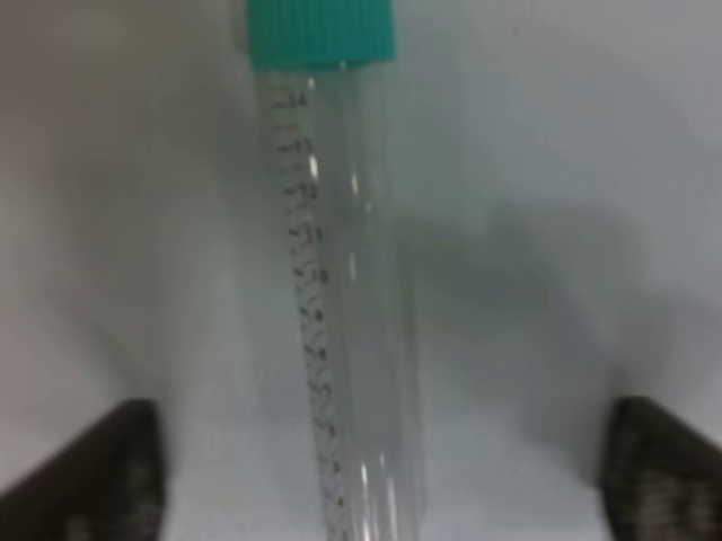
the test tube near (350, 283) distance from lens: 12 cm.
